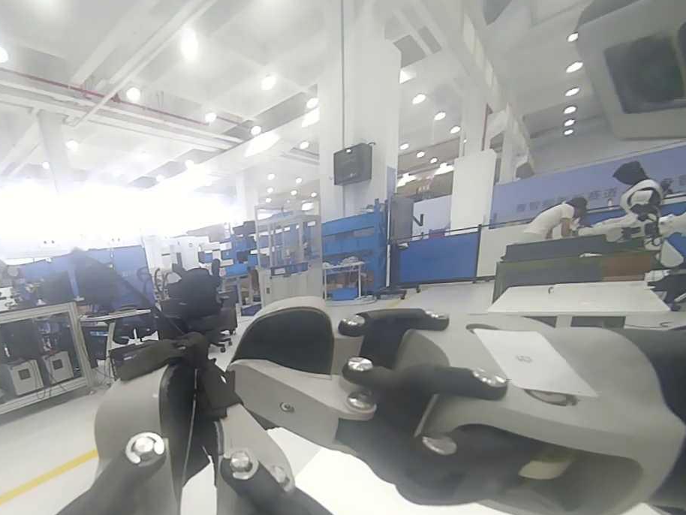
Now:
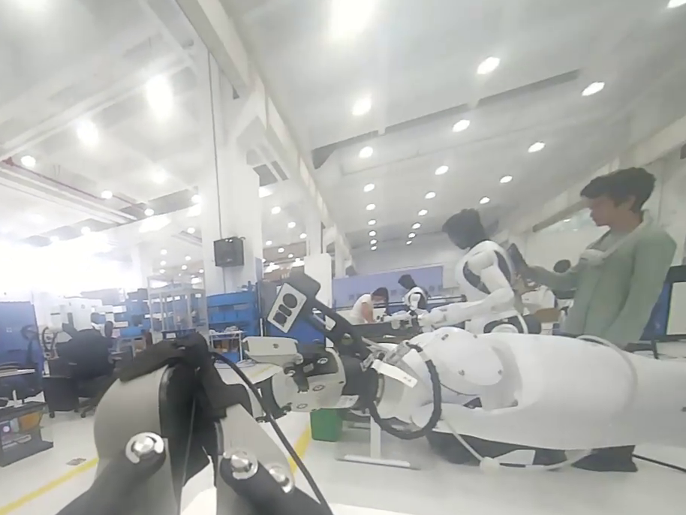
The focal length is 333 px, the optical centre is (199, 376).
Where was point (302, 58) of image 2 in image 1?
out of view
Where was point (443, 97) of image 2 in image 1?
out of view
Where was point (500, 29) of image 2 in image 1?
out of view
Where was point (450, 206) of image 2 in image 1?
out of view
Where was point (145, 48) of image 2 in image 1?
out of view
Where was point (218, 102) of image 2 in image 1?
out of view
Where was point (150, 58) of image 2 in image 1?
out of view
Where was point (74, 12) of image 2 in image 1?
out of view
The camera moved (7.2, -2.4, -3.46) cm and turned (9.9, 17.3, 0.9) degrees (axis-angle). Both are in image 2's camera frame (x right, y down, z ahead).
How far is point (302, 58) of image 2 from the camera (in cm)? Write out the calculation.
Match in image 1: out of view, so can't triangulate
Depth ≈ 729.3 cm
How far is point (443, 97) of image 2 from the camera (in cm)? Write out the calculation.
Match in image 1: out of view, so can't triangulate
Depth ≈ 847.7 cm
